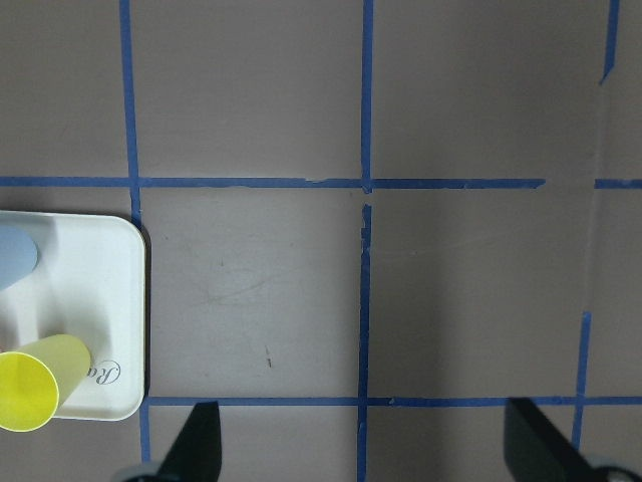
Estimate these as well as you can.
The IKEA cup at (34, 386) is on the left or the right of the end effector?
left
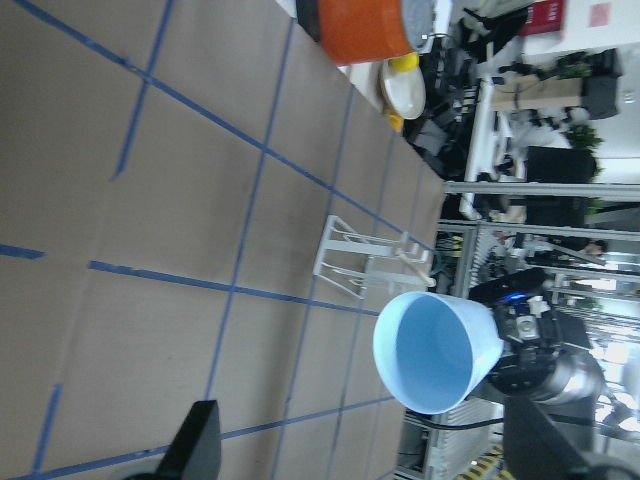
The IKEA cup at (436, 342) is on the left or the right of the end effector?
right
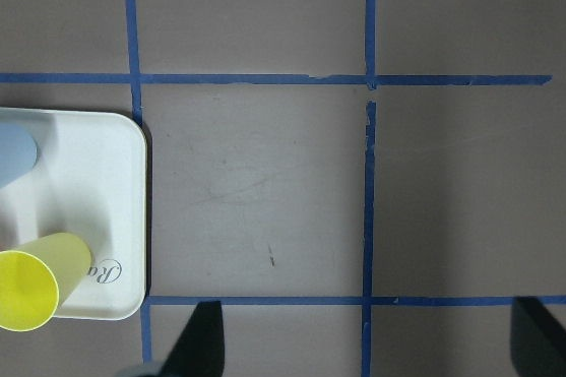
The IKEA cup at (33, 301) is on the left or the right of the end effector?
left
